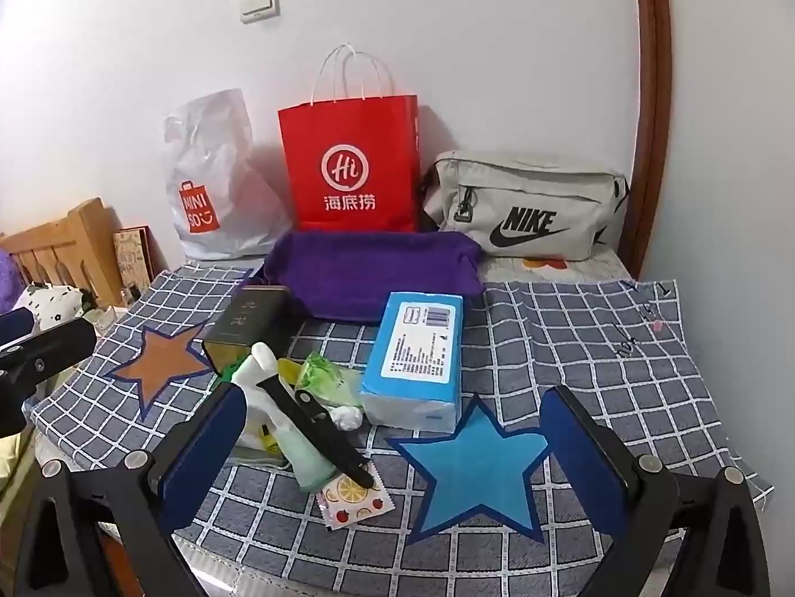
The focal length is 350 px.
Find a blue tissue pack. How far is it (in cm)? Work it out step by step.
Position in the image: (413, 375)
Endpoints: (369, 357), (460, 364)
Size in pixels = √((460 − 369)² + (364 − 357)²) = 91 px
Actual size ≈ 8.9 cm
Distance = focal length × actual size ÷ size in pixels = 350 × 8.9 ÷ 91 = 34.2 cm
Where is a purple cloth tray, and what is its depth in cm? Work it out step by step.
Position in the image: (340, 275)
Endpoints: (262, 276), (477, 277)
Size in pixels = √((477 − 262)² + (277 − 276)²) = 215 px
Actual size ≈ 33.7 cm
Distance = focal length × actual size ÷ size in pixels = 350 × 33.7 ÷ 215 = 54.9 cm
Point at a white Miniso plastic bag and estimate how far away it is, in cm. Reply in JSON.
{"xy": [227, 213], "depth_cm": 56.6}
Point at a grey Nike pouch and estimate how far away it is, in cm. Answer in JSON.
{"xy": [535, 205], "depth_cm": 54.6}
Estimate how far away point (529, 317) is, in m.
0.457
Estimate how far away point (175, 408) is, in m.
0.344
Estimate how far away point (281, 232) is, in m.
0.657
